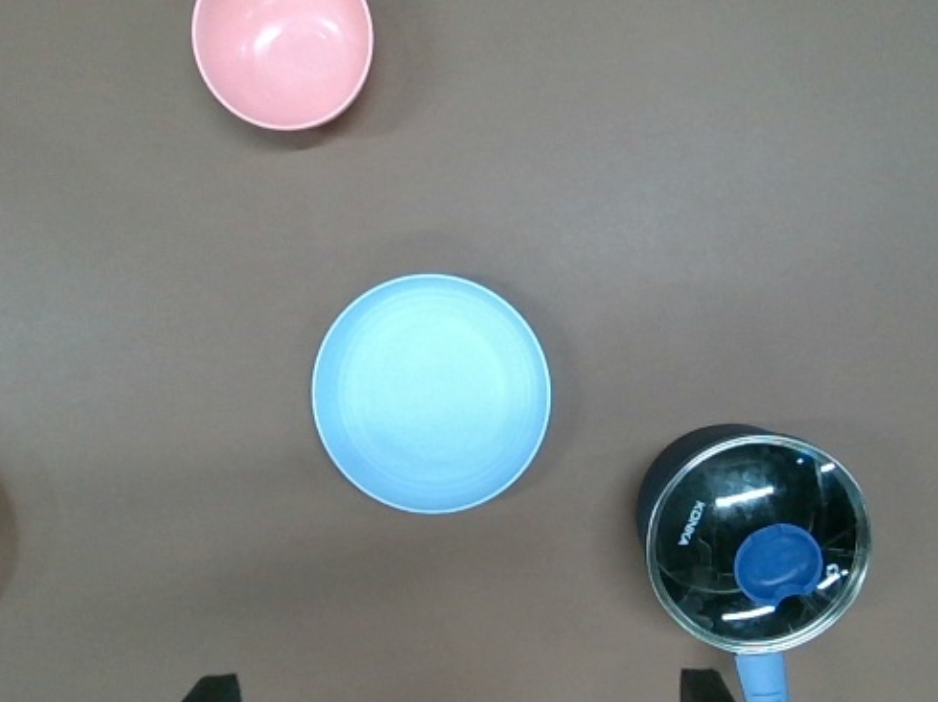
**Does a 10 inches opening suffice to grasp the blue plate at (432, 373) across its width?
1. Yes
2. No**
1. Yes

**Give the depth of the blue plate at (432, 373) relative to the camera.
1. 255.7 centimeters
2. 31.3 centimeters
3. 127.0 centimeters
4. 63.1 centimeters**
4. 63.1 centimeters

